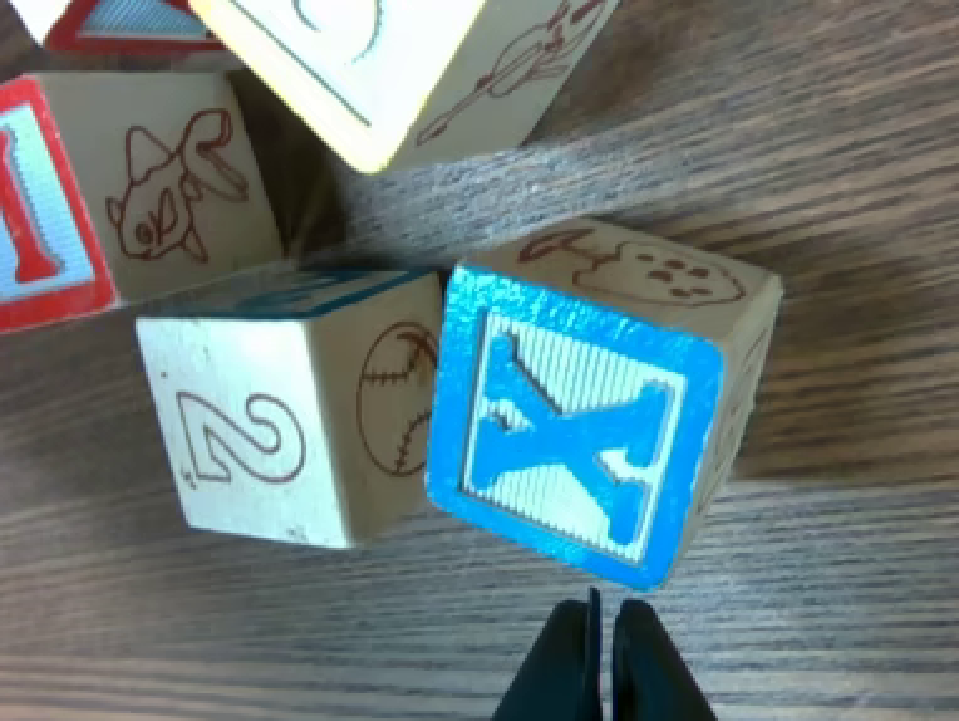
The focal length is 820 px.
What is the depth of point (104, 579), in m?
0.17
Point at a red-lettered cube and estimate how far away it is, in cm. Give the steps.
Pixel: (91, 174)
Opposite edges: (59, 75), (131, 303)
Span in the image = sqrt((131 - 59)^2 + (303 - 75)^2) = 239 px
True span ≈ 2.9 cm
Distance from the camera = focal length * true span / span in the image = 820 * 2.9 / 239 = 9.9 cm
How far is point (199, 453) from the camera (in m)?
0.11
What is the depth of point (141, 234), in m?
0.11
